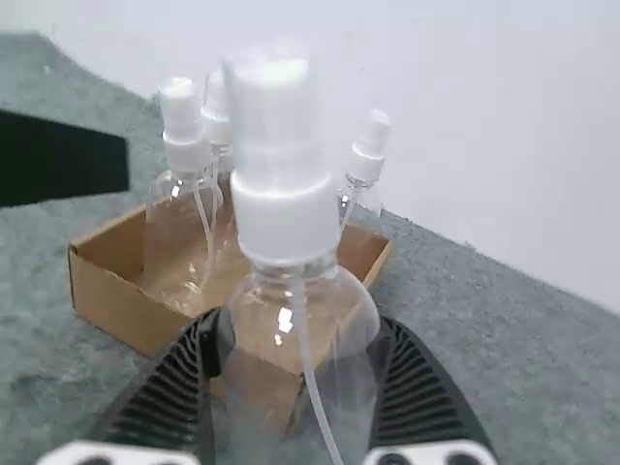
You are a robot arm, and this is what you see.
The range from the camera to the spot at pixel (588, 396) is 0.32 m.
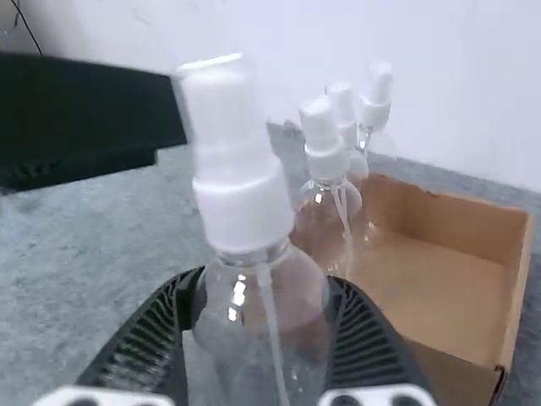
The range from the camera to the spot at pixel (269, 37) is 0.55 m.
